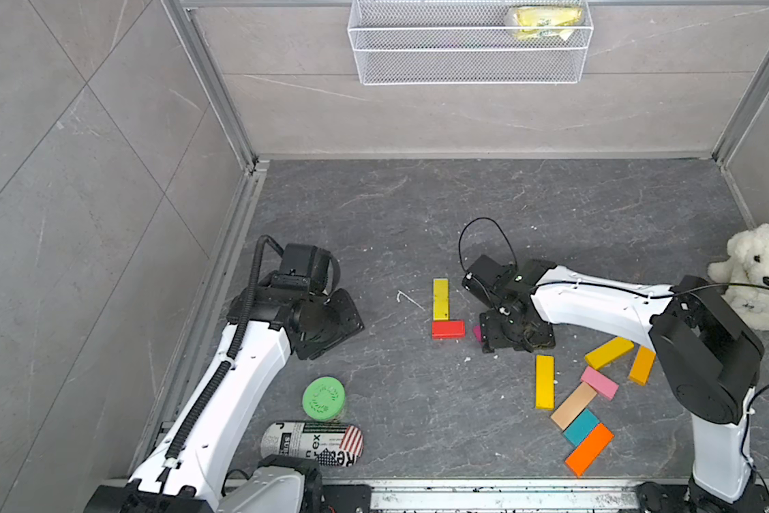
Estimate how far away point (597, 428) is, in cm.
82.1
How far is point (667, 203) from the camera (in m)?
1.15
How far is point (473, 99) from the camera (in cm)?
114.3
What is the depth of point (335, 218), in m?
1.12
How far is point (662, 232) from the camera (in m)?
1.09
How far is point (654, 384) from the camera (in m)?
0.88
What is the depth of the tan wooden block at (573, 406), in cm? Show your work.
Edges: (556, 425), (590, 386)
Real size ≈ 9.1 cm
Apparent size = √((590 − 556)² + (425 − 386)²) = 52 px
Focal length ≈ 500 px
Depth = focal length × real size ÷ apparent size = 500 × 9.1 ÷ 52 = 87.5 cm
